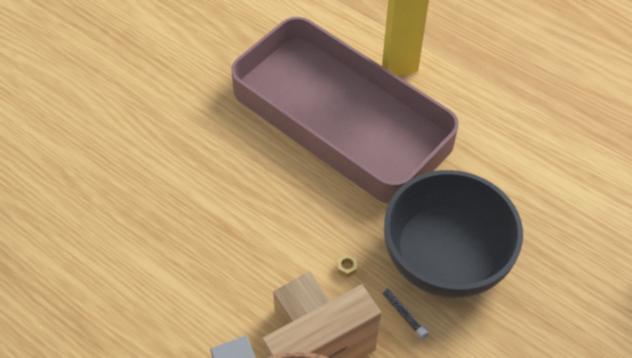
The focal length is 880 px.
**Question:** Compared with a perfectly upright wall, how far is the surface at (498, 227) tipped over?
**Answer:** 32 degrees.

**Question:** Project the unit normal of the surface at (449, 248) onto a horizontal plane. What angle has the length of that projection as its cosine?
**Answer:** 90 degrees.

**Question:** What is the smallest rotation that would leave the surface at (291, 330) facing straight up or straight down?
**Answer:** 0 degrees.

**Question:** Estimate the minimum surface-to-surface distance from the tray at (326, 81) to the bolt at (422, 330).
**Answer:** 0.07 m.

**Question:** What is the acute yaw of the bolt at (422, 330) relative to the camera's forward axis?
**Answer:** 37 degrees.

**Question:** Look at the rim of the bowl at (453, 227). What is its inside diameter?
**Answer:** 0.09 m.

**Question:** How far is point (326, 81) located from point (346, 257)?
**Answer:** 0.16 m.

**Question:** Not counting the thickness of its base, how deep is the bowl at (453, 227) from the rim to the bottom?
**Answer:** 0.03 m.

